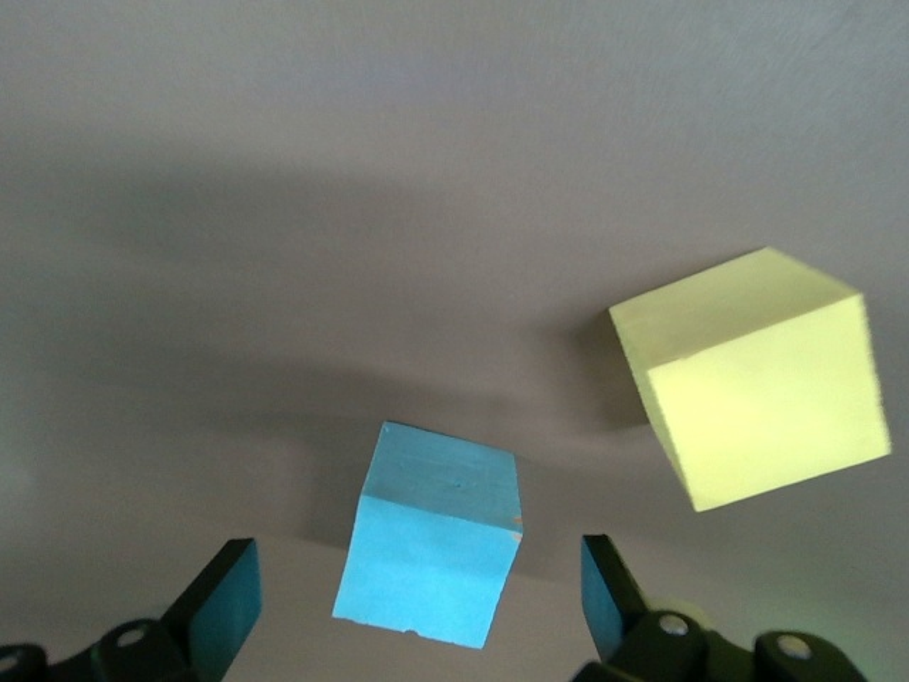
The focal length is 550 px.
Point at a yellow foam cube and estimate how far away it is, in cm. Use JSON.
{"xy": [749, 355], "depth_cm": 16.6}
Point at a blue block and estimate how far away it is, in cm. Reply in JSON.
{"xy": [436, 529], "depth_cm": 19.6}
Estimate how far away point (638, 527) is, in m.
0.264
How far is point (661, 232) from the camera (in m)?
0.212
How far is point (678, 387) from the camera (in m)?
0.171
